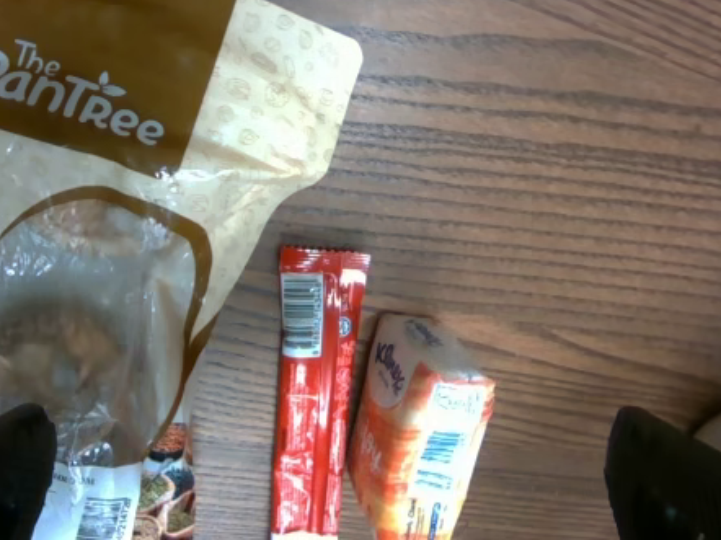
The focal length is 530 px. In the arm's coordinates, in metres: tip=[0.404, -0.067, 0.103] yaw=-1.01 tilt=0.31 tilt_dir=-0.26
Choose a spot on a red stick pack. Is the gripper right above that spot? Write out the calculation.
Red stick pack: at (320, 273)
Spot straight below the gripper: (254, 268)
Offset right in the picture ~ 0.023 m
Offset up in the picture ~ -0.001 m
Picture right, in the arm's axes = (cos(yaw), sin(yaw)) = (cos(-1.01), sin(-1.01)) = (0.532, -0.847)
Picture up, in the arm's axes = (-sin(yaw), cos(yaw)) = (0.847, 0.532)
Move = offset right * picture right + offset up * picture up = 0.023 * (0.532, -0.847) + (-0.001) * (0.847, 0.532) = (0.011, -0.020) m
New position = tip + move = (0.404, -0.067) + (0.011, -0.020) = (0.415, -0.087) m
Length of the move = sqrt(0.011**2 + (-0.020)**2) = 0.023 m
Lined up (within 0.02 m)? 0.023 >= 0.02, so no
